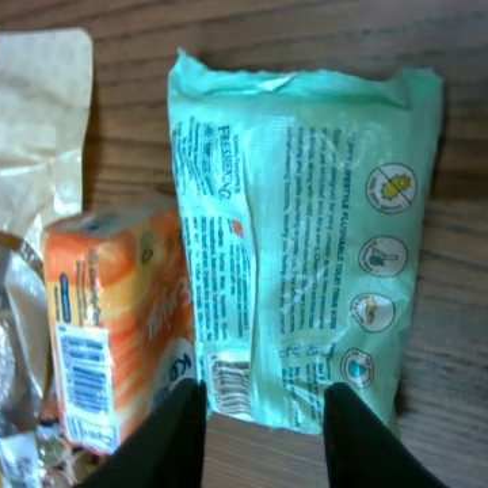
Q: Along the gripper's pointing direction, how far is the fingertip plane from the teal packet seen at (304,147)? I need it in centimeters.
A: 4
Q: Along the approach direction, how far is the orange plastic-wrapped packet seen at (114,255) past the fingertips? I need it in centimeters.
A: 3
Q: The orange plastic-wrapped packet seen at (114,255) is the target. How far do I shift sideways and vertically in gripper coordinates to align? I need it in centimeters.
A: left by 4, up by 2
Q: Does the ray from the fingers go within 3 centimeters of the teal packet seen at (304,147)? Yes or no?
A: No.
